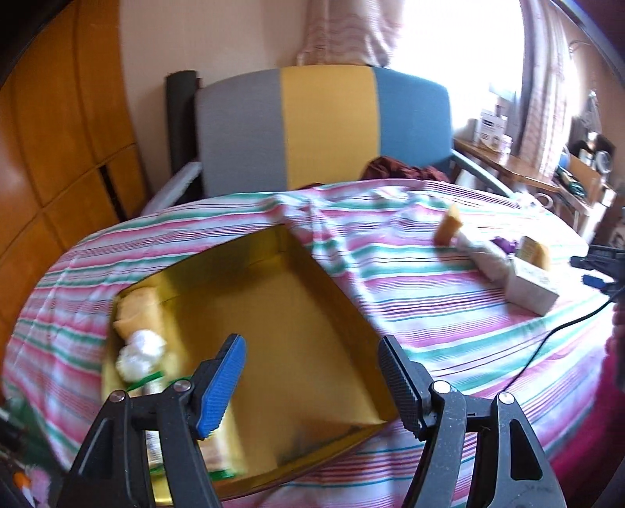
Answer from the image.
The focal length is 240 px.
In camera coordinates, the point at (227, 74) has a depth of 806 mm.
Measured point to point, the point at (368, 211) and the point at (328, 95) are 660 mm apart.
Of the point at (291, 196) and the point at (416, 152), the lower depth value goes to the point at (291, 196).
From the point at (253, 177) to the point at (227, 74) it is 597 mm.
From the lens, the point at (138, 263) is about 379 mm away.
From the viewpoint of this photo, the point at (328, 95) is 752 mm away.
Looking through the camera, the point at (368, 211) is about 443 mm away.
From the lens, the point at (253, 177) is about 928 mm away.
